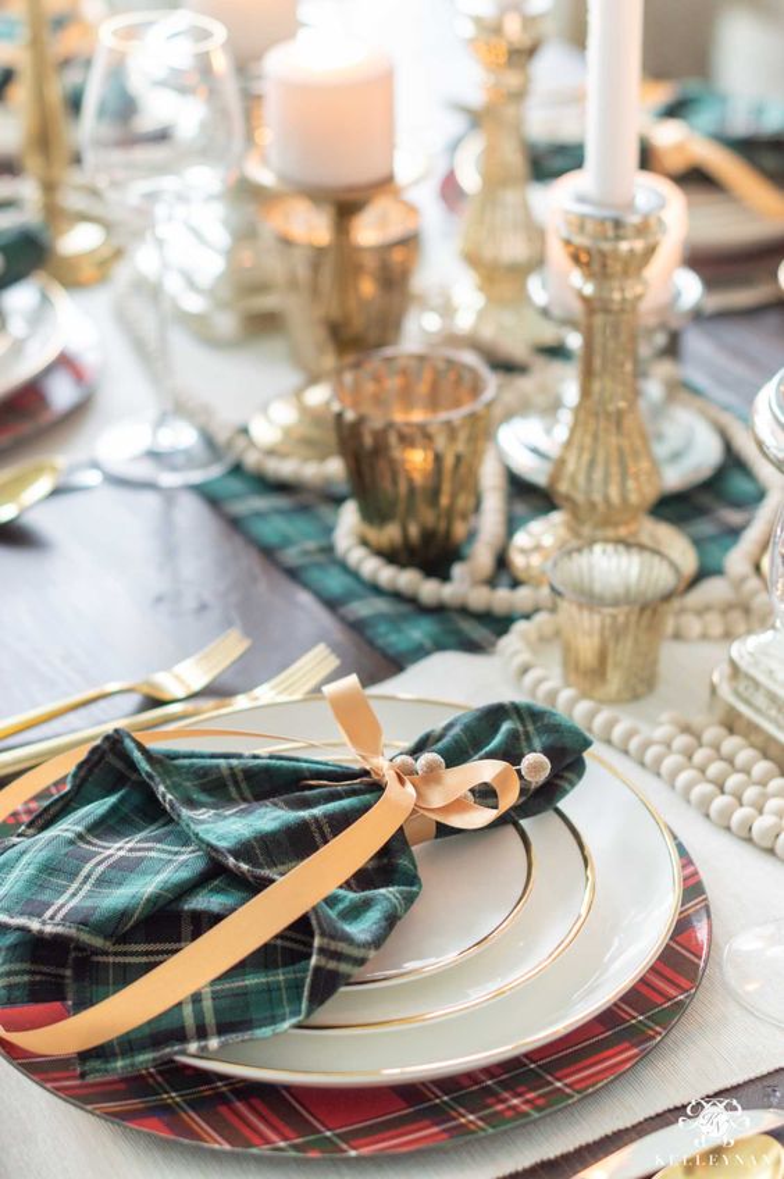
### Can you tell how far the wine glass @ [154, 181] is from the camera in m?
Around 1.25m.

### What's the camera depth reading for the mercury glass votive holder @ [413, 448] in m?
Around 1.16m.

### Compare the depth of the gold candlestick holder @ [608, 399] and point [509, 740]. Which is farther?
The gold candlestick holder @ [608, 399].

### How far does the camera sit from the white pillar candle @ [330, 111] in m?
Around 1.26m.

